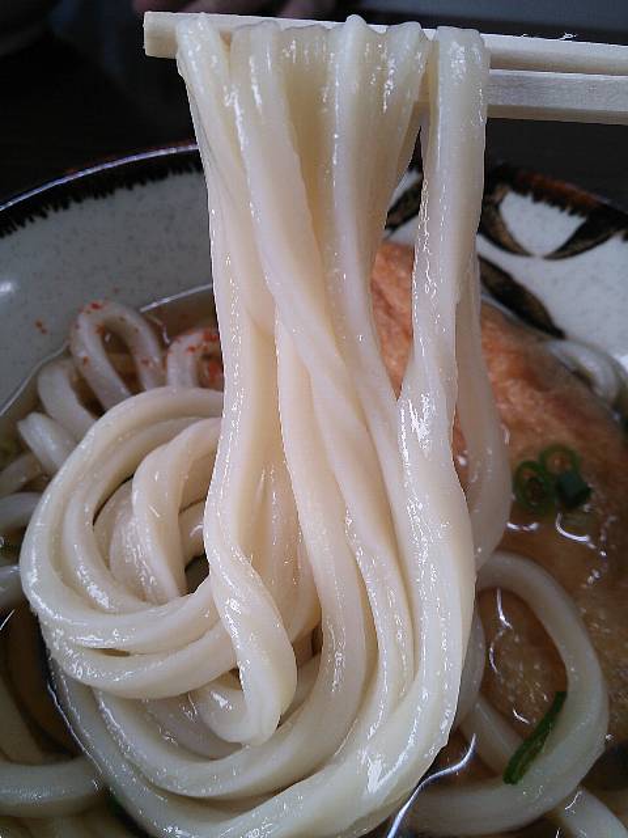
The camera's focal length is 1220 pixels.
What depth would a depth sensor at the camera report for the thick white noodle at (560, 743)? Round it. Spell it out.
nineteen centimetres
Tell me the distance between the camera and the sliced green onion at (533, 743). Round it. Spell it out.
nineteen centimetres
What is the direct line distance between the thick white noodle at (560, 743) and the spot at (162, 182)? Round it. Spell it out.
fourteen centimetres
Give an estimate of the distance between the sliced green onion at (533, 743) and the spot at (393, 593). Round it. Spell it out.
four centimetres
What's the camera's distance to the spot at (393, 593)? Round it. Spell it out.
seventeen centimetres
What's the distance to the spot at (162, 182) from the camera position? Round it. Spell it out.
twenty-five centimetres
